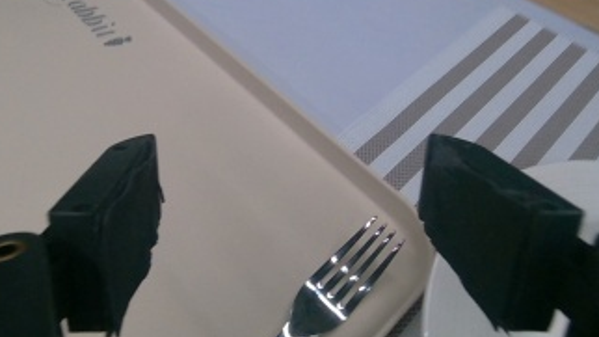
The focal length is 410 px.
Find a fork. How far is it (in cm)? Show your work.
Pixel: (330, 296)
Endpoints: (307, 280), (348, 315)
Size in pixels = √((348 − 307)² + (315 − 280)²) = 54 px
True size ≈ 2.4 cm
Distance = focal length × true size / size in pixels = 410 × 2.4 / 54 = 18.2 cm
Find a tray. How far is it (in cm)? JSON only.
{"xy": [45, 64], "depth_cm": 28.2}
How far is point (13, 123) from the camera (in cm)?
25.2
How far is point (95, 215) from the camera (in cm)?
6.1
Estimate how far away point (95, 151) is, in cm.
24.0
